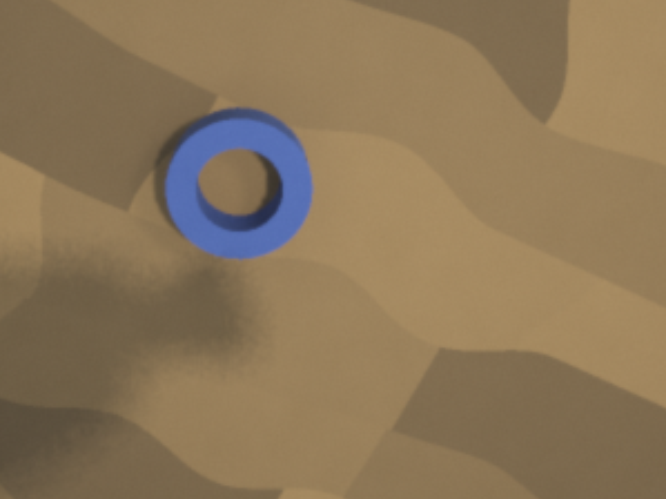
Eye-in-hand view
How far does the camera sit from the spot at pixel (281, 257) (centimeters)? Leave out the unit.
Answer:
36.3
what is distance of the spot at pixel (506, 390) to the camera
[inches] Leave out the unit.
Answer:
15.5
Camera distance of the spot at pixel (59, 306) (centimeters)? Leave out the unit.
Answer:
36.2
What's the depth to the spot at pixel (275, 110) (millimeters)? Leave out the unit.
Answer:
342
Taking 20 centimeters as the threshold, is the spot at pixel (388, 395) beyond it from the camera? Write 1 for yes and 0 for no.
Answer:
1
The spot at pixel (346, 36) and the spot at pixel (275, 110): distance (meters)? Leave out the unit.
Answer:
0.038
